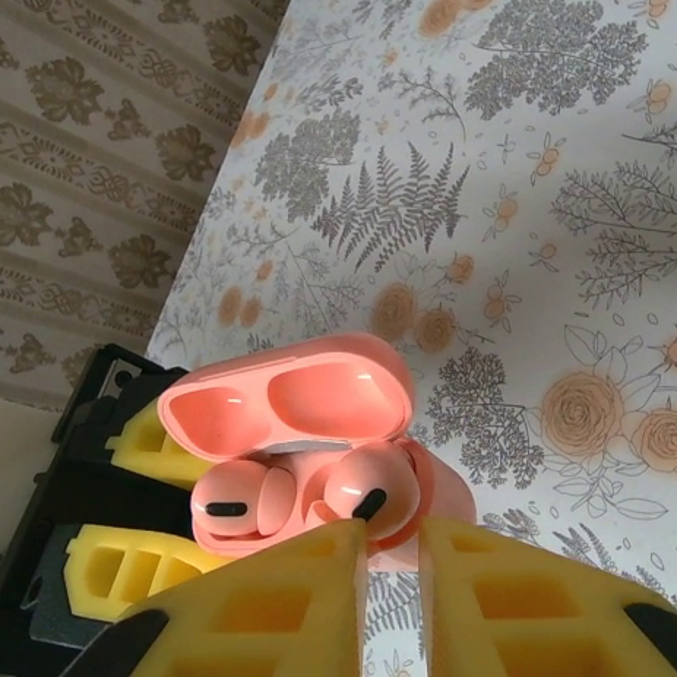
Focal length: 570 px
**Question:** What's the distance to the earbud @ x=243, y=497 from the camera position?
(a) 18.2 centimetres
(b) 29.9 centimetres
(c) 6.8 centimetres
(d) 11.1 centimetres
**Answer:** d

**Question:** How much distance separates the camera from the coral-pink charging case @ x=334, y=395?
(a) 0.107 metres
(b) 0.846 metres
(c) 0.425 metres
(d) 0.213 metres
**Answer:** a

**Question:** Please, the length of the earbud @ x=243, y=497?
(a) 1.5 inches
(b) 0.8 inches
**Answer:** b

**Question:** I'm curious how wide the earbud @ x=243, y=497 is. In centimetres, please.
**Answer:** 1.4 centimetres

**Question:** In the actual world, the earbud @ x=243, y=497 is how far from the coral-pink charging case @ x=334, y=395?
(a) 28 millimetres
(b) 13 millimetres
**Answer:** a

